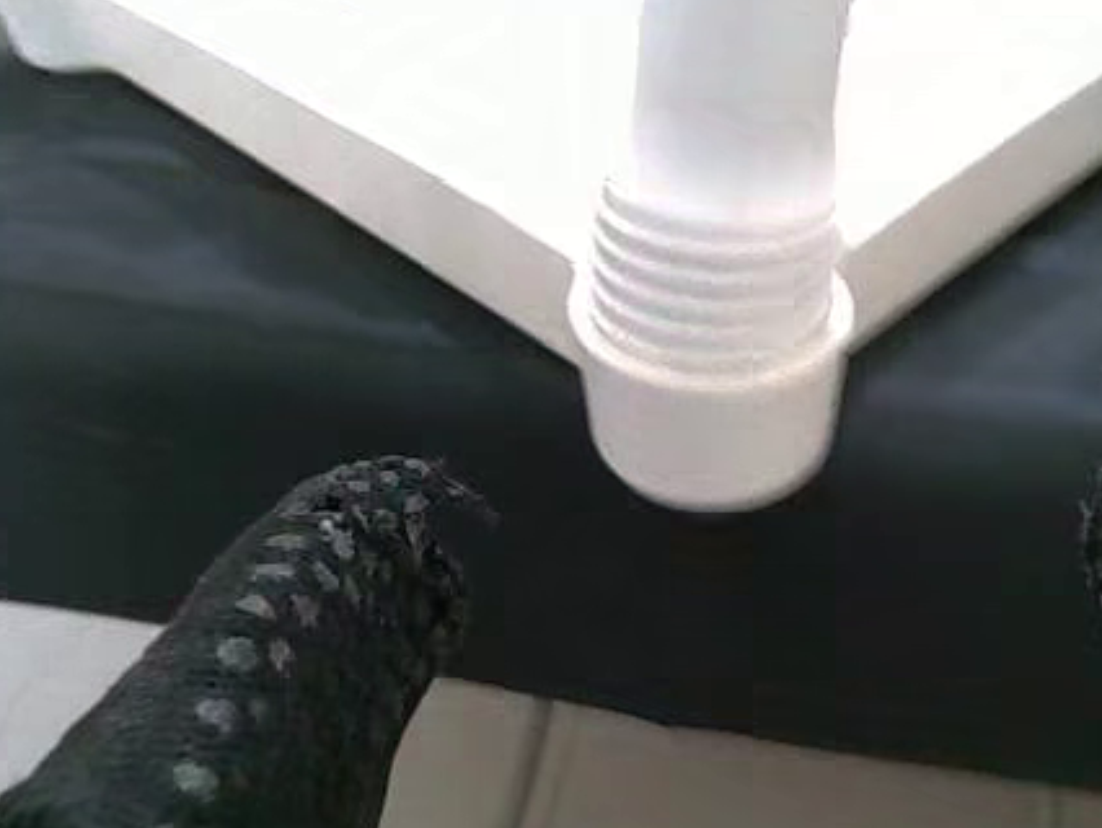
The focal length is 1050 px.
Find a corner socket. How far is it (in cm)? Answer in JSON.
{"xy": [715, 381], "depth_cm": 20.0}
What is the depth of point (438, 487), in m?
0.094
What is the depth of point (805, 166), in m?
0.178
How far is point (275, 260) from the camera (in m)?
0.297
